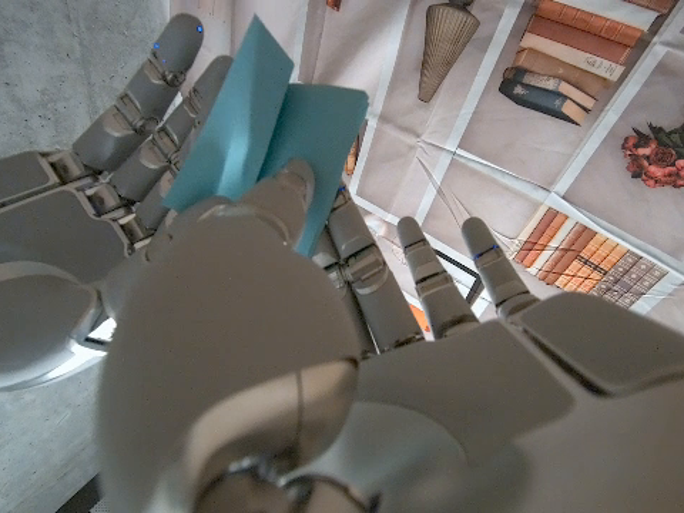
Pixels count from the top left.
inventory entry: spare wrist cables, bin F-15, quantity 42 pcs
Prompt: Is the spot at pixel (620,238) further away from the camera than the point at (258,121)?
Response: yep

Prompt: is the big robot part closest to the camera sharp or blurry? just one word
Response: blurry

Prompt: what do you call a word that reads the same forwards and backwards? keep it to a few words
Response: a palindrome

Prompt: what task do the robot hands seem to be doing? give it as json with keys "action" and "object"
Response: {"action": "folding or handling", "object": "teal paper"}

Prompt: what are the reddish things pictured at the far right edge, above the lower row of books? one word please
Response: flowers

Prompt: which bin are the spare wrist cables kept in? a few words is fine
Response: bin F-15

